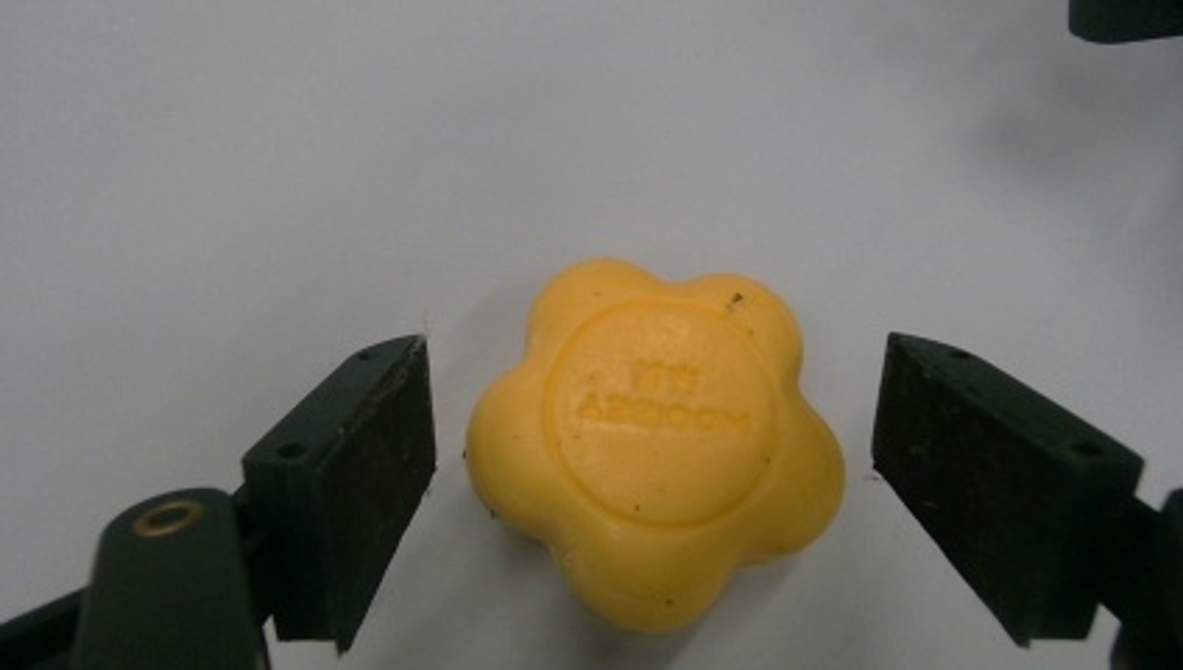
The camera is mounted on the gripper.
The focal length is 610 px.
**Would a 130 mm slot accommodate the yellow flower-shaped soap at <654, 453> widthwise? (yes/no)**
Yes.

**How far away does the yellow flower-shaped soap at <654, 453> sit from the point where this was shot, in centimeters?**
I'd estimate 9.6 cm.

